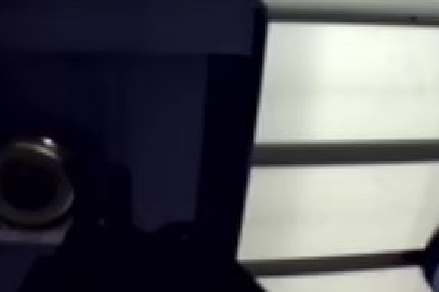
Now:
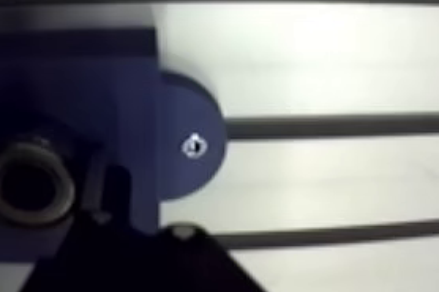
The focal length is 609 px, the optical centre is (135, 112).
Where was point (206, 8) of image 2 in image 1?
out of view
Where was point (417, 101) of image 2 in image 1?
out of view
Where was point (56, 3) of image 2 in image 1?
out of view
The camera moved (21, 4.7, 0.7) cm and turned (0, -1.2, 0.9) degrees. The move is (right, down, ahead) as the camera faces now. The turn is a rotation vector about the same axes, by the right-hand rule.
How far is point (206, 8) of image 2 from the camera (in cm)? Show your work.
Match in image 1: out of view, so can't triangulate
Depth ≈ 18.6 cm
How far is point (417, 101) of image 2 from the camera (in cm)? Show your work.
Match in image 1: out of view, so can't triangulate
Depth ≈ 20.0 cm
